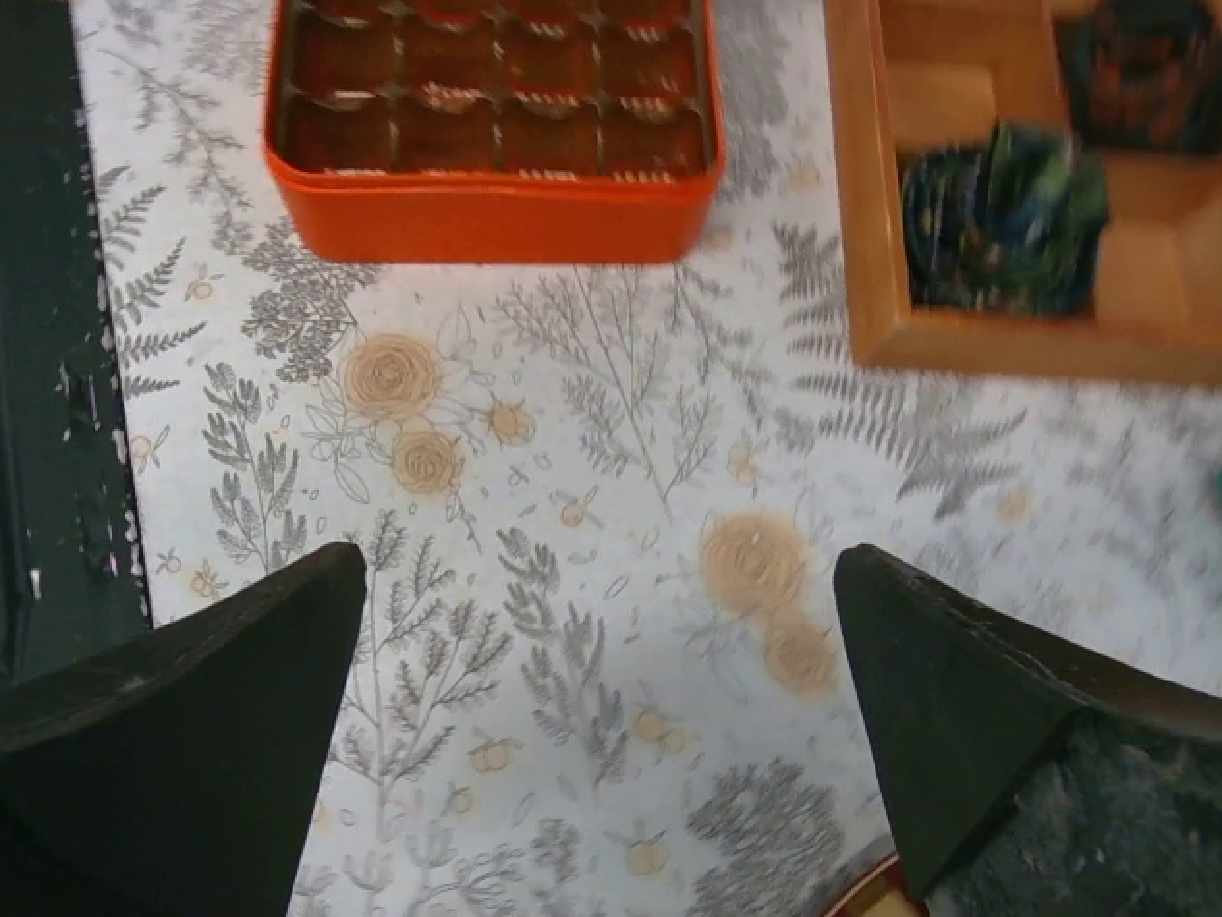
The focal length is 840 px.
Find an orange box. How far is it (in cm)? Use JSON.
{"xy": [495, 136], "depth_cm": 35.2}
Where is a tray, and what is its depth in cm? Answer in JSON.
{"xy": [944, 62], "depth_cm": 42.4}
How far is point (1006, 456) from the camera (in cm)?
37.3
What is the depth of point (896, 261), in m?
0.34
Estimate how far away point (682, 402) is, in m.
0.36
